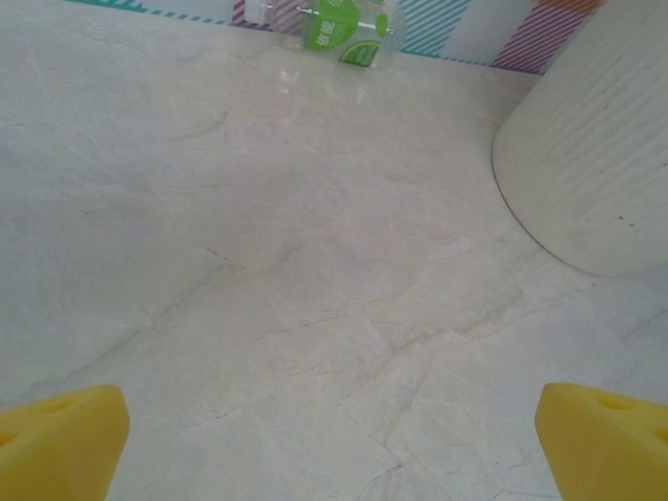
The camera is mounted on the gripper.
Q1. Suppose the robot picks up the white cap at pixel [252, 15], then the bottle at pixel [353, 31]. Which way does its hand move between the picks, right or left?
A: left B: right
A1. B

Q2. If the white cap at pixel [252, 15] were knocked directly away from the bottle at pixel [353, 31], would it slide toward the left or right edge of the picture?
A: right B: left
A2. B

